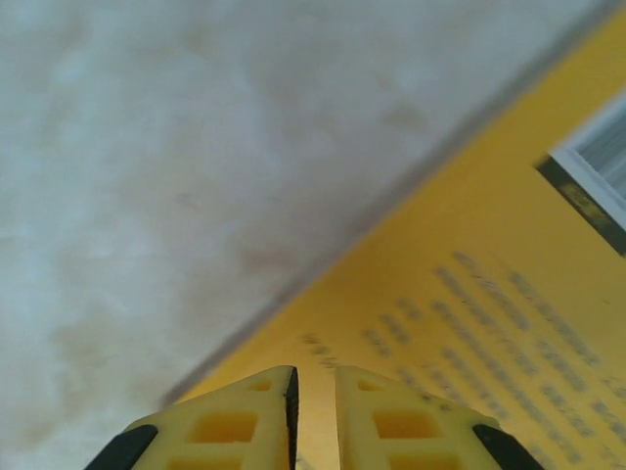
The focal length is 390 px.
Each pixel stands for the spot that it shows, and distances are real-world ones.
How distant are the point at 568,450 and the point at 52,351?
0.609 ft

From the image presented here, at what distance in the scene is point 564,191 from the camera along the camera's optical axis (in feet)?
0.342

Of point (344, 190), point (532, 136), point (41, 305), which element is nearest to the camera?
point (532, 136)

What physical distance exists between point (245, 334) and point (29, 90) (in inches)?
5.03

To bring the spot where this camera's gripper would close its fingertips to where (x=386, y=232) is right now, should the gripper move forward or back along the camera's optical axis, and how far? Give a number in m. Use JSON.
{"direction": "forward", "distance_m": 0.022}

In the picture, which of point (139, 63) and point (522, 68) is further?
point (139, 63)

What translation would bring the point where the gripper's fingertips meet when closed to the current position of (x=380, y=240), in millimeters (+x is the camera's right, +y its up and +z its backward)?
(19, 35, -23)

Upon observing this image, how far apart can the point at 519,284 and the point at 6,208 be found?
192 mm

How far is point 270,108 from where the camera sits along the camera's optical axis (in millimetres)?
132

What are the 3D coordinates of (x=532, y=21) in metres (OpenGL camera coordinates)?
(0.066, 0.066, -0.115)

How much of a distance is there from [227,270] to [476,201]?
8.6 centimetres

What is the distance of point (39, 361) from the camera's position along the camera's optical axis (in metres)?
0.158

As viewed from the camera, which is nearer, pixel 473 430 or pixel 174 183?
pixel 473 430

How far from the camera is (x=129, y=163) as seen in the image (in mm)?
144

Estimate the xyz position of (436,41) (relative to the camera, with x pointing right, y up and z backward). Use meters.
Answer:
(0.039, 0.062, -0.121)

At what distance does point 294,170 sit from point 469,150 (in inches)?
2.20

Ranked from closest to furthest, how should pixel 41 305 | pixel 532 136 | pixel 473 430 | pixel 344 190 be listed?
pixel 473 430 < pixel 532 136 < pixel 344 190 < pixel 41 305

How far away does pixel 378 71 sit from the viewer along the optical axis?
0.125m

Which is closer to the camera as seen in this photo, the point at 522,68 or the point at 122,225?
the point at 522,68

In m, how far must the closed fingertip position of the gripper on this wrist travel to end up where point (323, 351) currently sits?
0.027

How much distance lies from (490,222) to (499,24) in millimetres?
62

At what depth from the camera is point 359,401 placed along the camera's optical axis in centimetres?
7.1

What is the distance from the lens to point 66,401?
157 millimetres

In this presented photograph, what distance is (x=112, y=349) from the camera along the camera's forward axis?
151 mm

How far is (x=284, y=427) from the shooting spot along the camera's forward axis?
68 millimetres

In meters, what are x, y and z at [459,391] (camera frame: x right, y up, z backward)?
(0.043, -0.044, -0.112)

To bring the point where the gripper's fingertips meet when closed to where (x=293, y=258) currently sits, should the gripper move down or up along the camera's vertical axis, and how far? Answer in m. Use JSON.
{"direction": "up", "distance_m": 0.029}
